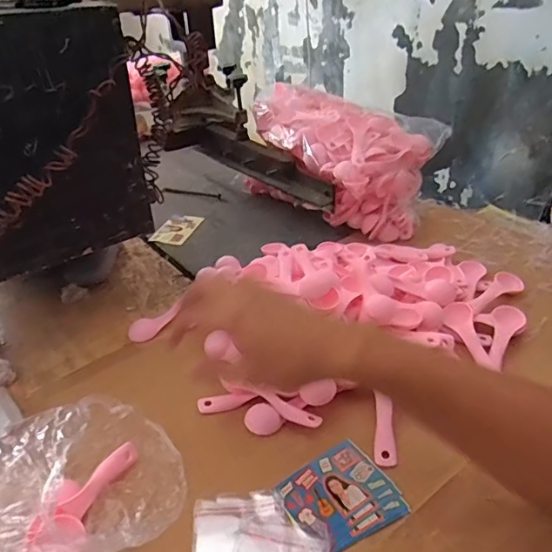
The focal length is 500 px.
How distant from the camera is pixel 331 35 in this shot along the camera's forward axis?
4.971 feet

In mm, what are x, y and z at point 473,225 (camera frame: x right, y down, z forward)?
(314, -81, 792)

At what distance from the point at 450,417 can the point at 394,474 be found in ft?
0.35

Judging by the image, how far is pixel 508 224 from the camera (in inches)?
31.65

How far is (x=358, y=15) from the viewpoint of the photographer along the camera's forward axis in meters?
1.40

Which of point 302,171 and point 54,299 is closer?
point 54,299

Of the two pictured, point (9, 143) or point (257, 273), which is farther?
point (257, 273)

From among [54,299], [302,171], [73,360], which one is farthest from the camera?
[302,171]

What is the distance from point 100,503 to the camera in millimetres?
423

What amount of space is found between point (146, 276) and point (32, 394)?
240 millimetres

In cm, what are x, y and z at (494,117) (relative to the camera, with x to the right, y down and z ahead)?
(52.0, -37.9, 118.7)

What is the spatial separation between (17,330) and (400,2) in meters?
1.19

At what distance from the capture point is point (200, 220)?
0.86m

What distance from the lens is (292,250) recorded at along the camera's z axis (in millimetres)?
609

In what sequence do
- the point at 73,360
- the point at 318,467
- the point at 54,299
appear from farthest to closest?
the point at 54,299
the point at 73,360
the point at 318,467

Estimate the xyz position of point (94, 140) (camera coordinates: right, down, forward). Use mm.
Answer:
(-192, -144, 528)

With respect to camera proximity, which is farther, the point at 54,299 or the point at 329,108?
the point at 329,108

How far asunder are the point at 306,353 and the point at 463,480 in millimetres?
189

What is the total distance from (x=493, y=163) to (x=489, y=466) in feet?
3.39

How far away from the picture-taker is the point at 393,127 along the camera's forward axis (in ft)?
2.60

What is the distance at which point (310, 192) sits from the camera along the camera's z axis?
0.78 metres

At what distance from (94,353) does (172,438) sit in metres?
0.17

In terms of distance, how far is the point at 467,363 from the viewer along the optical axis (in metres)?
0.36
